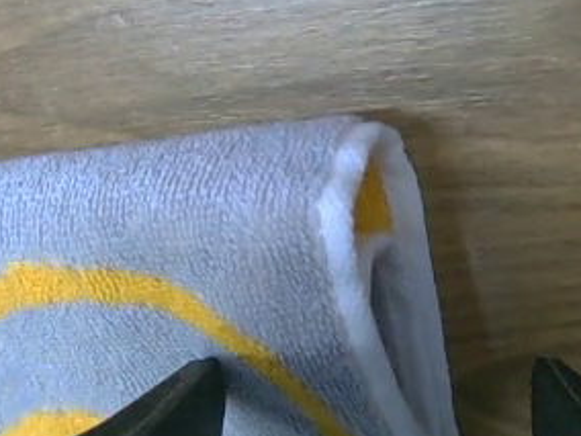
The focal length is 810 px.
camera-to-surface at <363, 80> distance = 5.7 inches
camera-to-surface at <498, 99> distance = 5.4 inches
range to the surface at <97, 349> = 6.3 inches
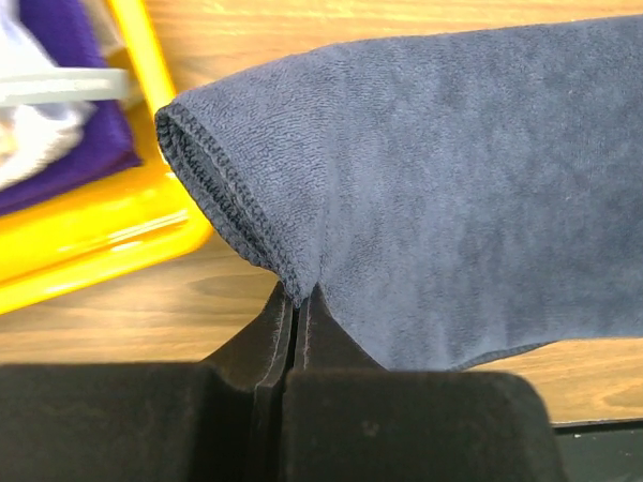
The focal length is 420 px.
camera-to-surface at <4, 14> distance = 6.9 inches
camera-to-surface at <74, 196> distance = 9.6 inches
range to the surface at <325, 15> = 10.3 inches
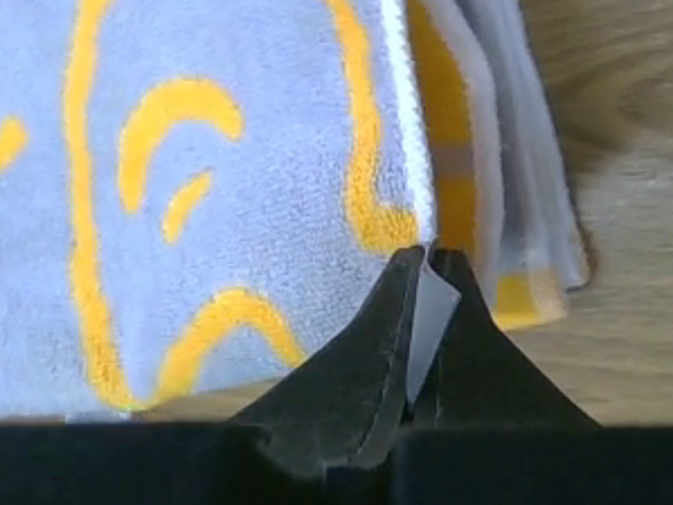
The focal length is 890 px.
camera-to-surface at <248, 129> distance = 7.5 inches
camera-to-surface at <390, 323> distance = 4.4 inches
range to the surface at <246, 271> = 7.5 inches
